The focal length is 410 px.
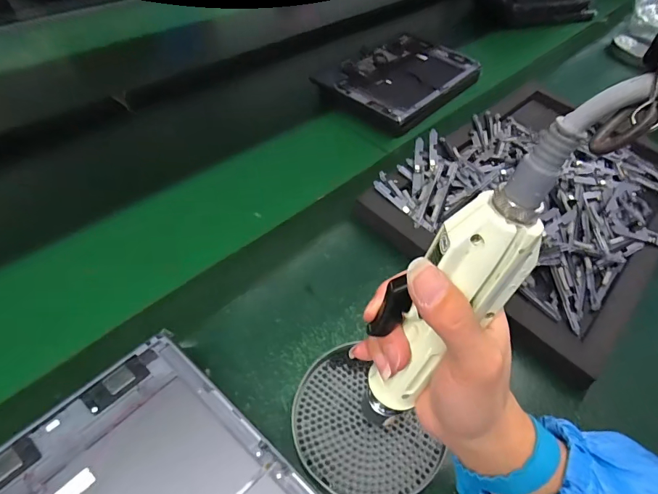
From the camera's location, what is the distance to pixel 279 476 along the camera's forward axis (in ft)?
0.859

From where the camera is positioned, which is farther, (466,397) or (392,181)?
(392,181)

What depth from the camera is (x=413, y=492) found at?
27.5cm

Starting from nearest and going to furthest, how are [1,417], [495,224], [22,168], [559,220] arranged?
1. [495,224]
2. [1,417]
3. [559,220]
4. [22,168]

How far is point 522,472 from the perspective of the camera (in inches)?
7.94

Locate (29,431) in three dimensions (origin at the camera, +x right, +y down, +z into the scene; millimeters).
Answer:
(-188, 117, 275)

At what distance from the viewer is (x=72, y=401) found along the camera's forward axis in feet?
0.944

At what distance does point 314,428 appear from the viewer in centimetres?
29.9

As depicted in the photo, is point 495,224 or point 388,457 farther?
point 388,457

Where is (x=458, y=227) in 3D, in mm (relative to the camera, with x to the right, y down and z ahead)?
(55, -9, 168)

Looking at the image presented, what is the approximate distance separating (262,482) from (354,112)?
0.457m

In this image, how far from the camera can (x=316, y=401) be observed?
0.312m

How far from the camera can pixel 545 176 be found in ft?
0.478

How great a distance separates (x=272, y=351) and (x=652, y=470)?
0.267 metres

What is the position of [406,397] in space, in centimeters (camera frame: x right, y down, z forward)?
(4.6, 8.7, 23.4)

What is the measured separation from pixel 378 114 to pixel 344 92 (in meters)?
0.067

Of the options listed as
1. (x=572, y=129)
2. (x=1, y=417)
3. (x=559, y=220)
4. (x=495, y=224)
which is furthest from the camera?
(x=559, y=220)

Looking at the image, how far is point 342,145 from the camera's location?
0.542m

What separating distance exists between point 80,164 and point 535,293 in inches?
23.35

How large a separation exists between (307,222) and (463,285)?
270mm

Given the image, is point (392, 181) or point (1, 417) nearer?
point (1, 417)

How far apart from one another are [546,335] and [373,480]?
7.96 inches

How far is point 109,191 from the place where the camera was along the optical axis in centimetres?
63.0
